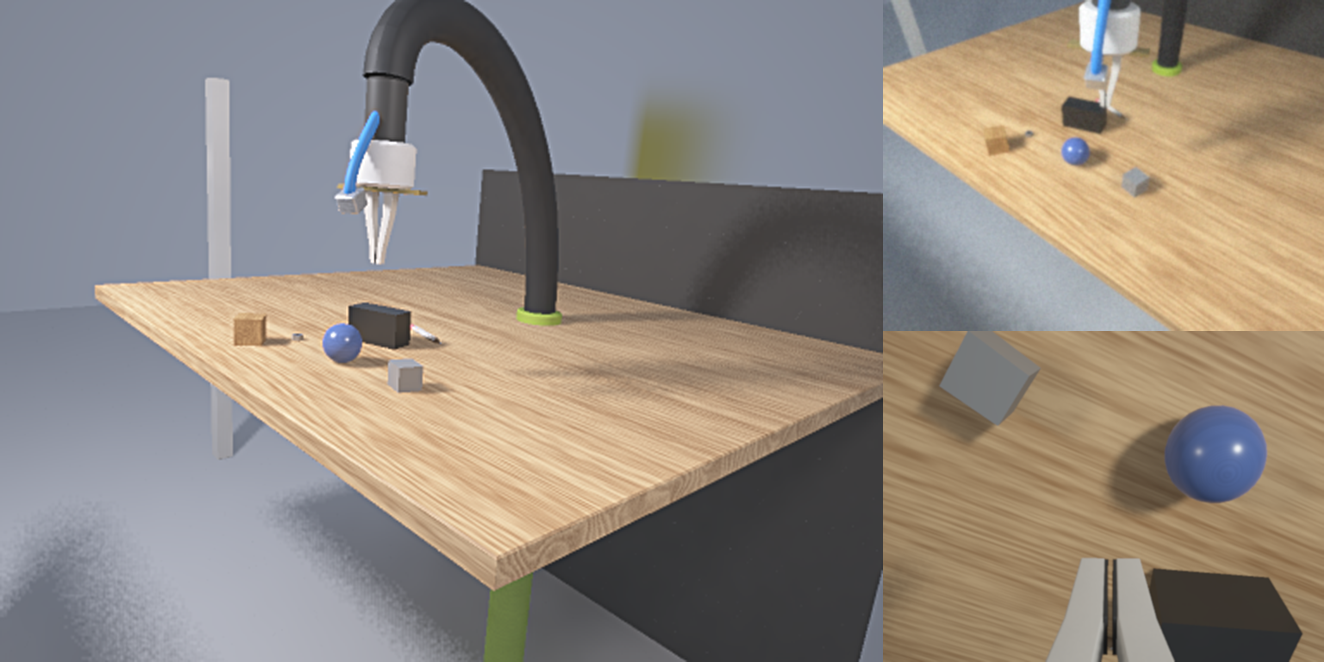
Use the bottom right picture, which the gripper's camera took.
Looking at the surface at (1256, 381) and the block at (989, 375), the one further back is the surface at (1256, 381).
Going straight from the ball at (1216, 454) to the block at (989, 375) covers 12.4 cm.
Relative to the camera, the ball at (1216, 454) sits at a depth of 17.6 cm.
In this image, the depth of the surface at (957, 528) is roughly 26.5 cm.
Measured from the camera, the surface at (1246, 628) is 22.8 cm away.
The range from the camera to the surface at (1178, 646) is 23.7 cm.
